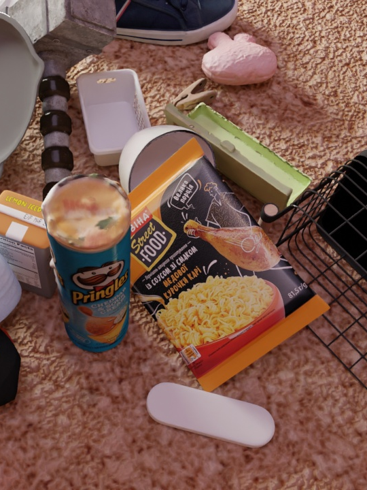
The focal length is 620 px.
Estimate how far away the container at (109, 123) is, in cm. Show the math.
Opposite edges: (98, 72), (117, 164)
True size ≈ 12.2 cm
Size in the image = √((117 − 98)² + (164 − 72)²) = 94 px
Distance from the camera = focal length × true size / size in the image = 620 × 12.2 / 94 = 80.5 cm
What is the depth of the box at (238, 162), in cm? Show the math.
Opposite edges: (166, 105), (296, 197)
True size ≈ 20.1 cm
Size in the image = √((296 − 166)² + (197 − 105)²) = 159 px
Distance from the camera = focal length × true size / size in the image = 620 × 20.1 / 159 = 78.4 cm
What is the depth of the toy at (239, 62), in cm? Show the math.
Opposite edges: (201, 59), (277, 59)
True size ≈ 10.6 cm
Size in the image = 277 − 201 = 76 px
Distance from the camera = focal length × true size / size in the image = 620 × 10.6 / 76 = 86.5 cm
